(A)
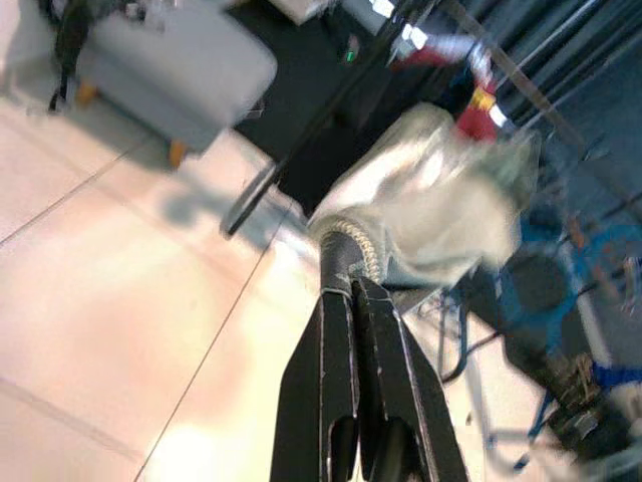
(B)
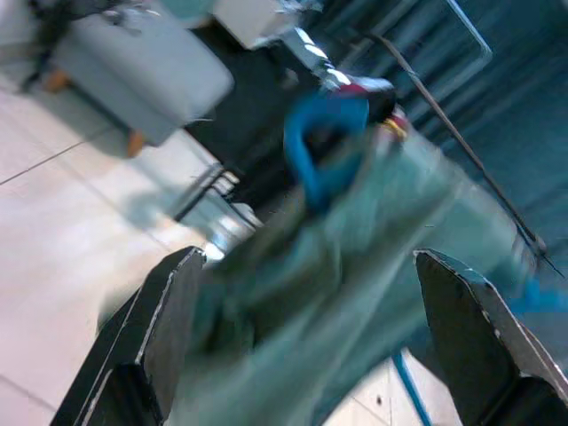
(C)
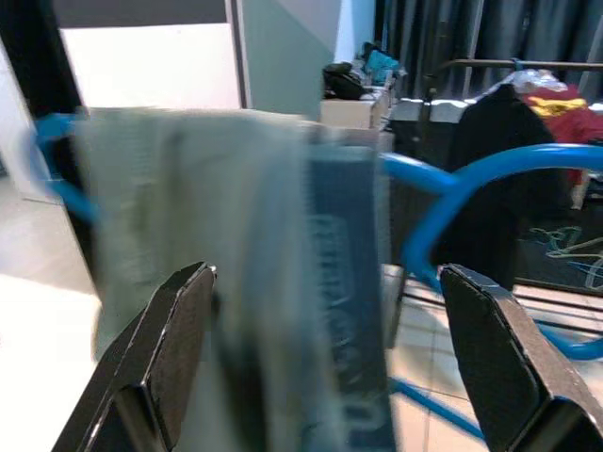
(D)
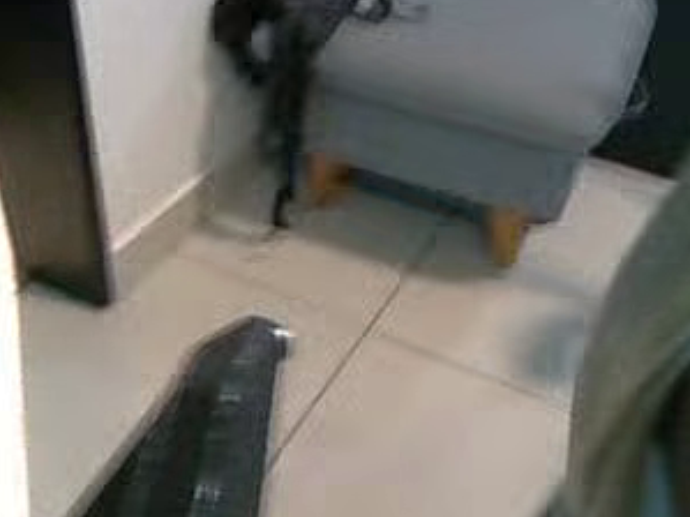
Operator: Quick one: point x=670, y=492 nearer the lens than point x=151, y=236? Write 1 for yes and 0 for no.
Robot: 1
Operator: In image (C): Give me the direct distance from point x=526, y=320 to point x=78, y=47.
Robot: 106.4 cm
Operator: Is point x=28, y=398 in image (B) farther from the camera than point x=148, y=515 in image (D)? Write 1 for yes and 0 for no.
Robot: 1
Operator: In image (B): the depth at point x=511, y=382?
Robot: 6.7 cm
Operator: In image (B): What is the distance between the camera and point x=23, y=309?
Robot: 81.7 cm
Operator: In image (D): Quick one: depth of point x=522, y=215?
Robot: 129.9 cm
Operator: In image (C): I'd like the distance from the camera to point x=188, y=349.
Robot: 8.7 cm
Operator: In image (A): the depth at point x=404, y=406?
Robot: 6.8 cm
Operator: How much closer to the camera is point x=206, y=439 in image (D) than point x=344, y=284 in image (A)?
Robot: 2.1 cm
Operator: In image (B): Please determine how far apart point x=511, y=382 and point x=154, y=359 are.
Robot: 6.9 cm
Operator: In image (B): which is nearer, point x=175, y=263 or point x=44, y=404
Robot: Point x=175, y=263
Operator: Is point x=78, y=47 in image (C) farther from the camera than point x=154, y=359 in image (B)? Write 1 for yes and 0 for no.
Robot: 1
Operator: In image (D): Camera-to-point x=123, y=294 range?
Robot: 126.3 cm
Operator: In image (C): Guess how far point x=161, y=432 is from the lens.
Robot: 7.4 cm
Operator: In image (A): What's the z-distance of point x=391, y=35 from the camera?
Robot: 98.8 cm
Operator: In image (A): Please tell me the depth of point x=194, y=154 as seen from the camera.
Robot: 115.4 cm
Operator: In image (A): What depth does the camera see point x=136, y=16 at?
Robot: 105.4 cm
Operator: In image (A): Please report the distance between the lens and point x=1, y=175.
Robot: 95.2 cm
